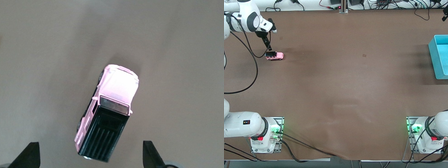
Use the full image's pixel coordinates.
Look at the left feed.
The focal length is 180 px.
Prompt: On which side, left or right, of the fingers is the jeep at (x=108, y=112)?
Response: right

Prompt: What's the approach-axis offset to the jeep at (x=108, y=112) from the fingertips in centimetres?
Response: 5.7 centimetres

